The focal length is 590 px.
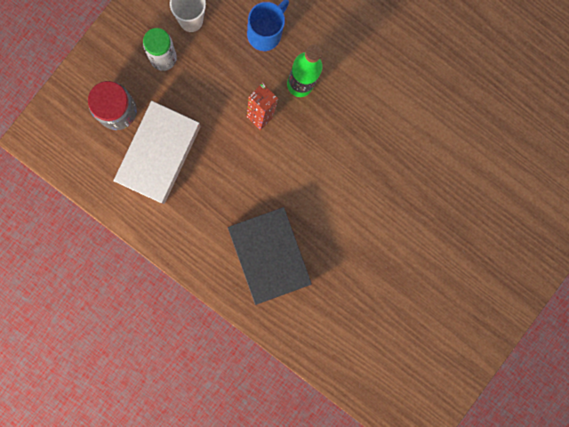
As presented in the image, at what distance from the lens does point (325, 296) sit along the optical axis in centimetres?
132.7

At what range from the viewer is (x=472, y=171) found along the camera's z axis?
1.367 metres

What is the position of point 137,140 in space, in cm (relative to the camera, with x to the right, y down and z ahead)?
(-31.9, -15.9, 125.8)

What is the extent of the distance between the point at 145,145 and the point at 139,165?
0.153 ft

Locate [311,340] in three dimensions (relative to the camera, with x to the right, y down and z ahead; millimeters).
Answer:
(60, 284, 1320)

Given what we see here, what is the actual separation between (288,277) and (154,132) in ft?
1.412

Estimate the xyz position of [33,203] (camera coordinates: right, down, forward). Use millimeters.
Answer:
(-951, -39, 2175)

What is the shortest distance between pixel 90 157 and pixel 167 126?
0.194 meters

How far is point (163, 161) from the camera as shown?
49.65 inches

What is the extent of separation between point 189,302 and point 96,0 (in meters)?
1.216

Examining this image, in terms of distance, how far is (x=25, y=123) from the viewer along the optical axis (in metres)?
1.286

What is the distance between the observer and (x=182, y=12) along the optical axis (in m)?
1.315

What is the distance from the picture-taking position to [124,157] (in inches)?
49.39

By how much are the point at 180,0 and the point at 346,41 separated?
385 millimetres

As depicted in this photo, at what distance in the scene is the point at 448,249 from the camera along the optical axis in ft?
4.445

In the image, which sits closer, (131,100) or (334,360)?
(131,100)

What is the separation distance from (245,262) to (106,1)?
1462mm

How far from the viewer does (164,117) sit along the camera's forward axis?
126.5 cm

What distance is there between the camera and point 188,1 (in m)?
1.287
